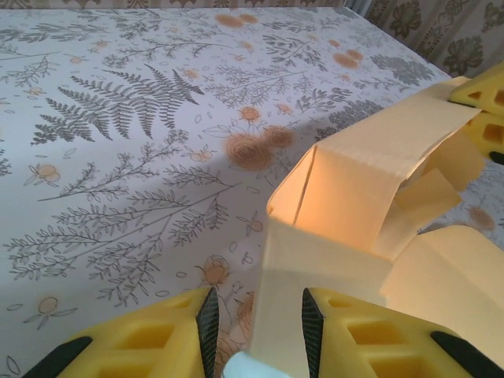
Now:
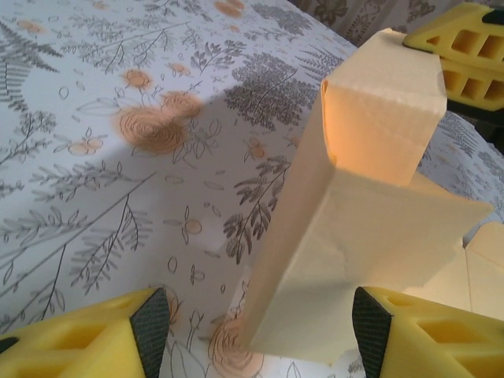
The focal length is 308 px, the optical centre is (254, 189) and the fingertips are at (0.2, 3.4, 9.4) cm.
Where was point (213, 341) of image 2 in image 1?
[243, 305]
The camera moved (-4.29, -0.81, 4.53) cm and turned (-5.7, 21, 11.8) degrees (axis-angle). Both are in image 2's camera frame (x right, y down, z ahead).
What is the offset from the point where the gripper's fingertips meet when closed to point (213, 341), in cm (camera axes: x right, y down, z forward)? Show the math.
Match in image 1: (243, 305)
Lens distortion: small
With the camera's turn undone = (243, 305) rotated by (5.7, -21, -11.8) degrees = (149, 289)
Shift in x = 149 - 213 = -64 px
Pixels from centre = 149 - 254 = -105 px
Depth = (focal length × move right - pixels from centre × move ahead) / shift = (308 × (-4.29) - (-105) × 4.53) / (-64) = (-1321.32 - (-475.65)) / (-64) = -845.67 / (-64) = 13.2 cm
Right of the camera = (x - centre x) × depth / focal length = (213 - 254) × 13.2 / 308 = -1.8 cm
Down from the camera = (y - centre y) × depth / focal length = (341 - 189) × 13.2 / 308 = 6.5 cm
Offset = (right, down, depth) - fingertips = (-1.8, 6.5, 13.2) - (0.2, 3.4, 9.4) = (-2.0, 3.1, 3.8) cm
Is that point where the fingertips would close? no
